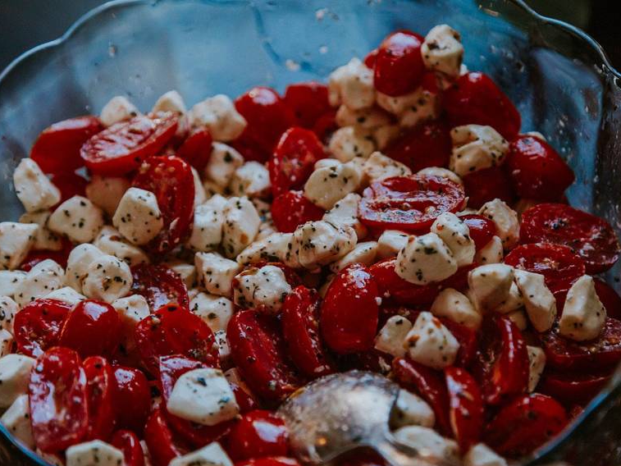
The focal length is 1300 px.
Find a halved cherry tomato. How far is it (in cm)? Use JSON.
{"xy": [57, 399], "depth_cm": 38.1}
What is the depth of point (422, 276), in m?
0.399
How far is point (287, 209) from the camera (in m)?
0.461
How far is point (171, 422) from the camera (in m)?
0.381
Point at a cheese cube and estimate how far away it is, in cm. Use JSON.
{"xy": [203, 397], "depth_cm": 37.6}
